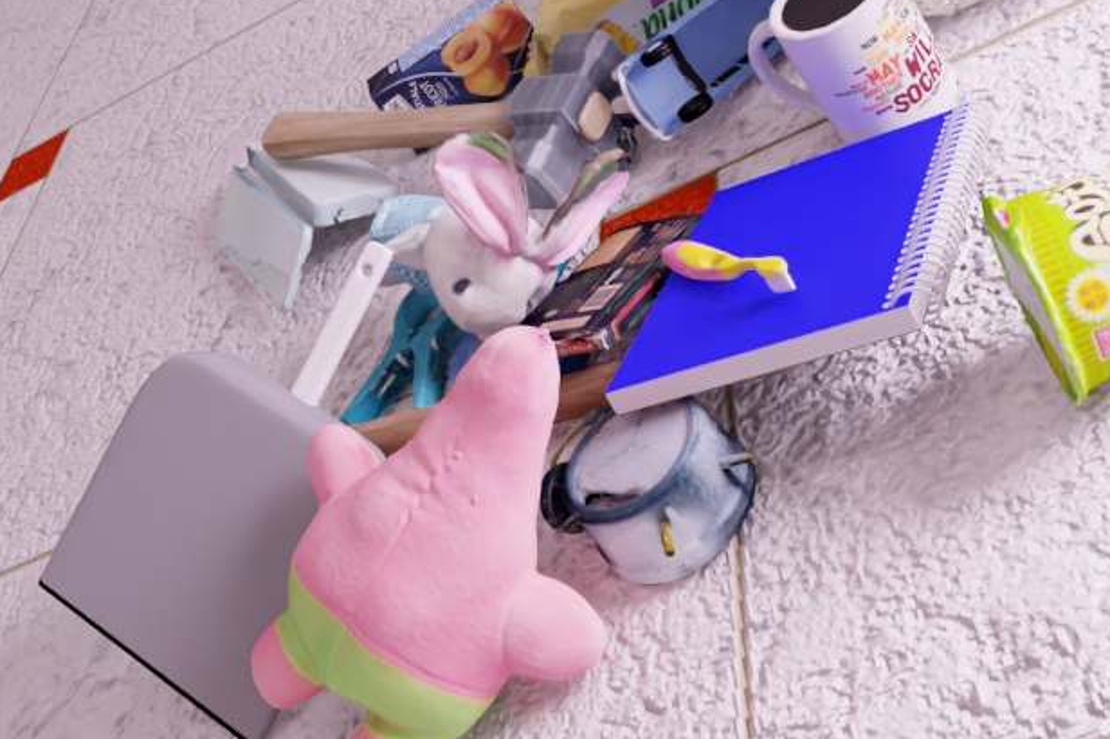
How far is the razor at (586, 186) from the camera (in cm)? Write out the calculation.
Edges: (637, 128), (556, 270)
True span parallel to the image plane ≈ 10.4 cm
Apparent span = √((637 - 556)² + (270 - 128)²) = 163 px
Focal length ≈ 1650 px
Depth = focal length · true span / apparent span = 1650 · 10.4 / 163 = 105.3 cm
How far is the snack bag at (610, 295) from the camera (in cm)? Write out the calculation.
Edges: (560, 355), (697, 217)
True span parallel to the image plane ≈ 10.9 cm
Apparent span = √((697 - 560)² + (355 - 217)²) = 194 px
Depth = focal length · true span / apparent span = 1650 · 10.9 / 194 = 92.7 cm
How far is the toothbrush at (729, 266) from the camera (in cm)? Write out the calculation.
Edges: (662, 255), (794, 280)
True span parallel to the image plane ≈ 6.9 cm
Apparent span = √((794 - 662)² + (280 - 255)²) = 134 px
Depth = focal length · true span / apparent span = 1650 · 6.9 / 134 = 85.0 cm
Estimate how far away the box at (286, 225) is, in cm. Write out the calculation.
Edges: (367, 162), (255, 286)
True span parallel to the image plane ≈ 12.6 cm
Apparent span = √((367 - 255)² + (286 - 162)²) = 167 px
Depth = focal length · true span / apparent span = 1650 · 12.6 / 167 = 124.5 cm
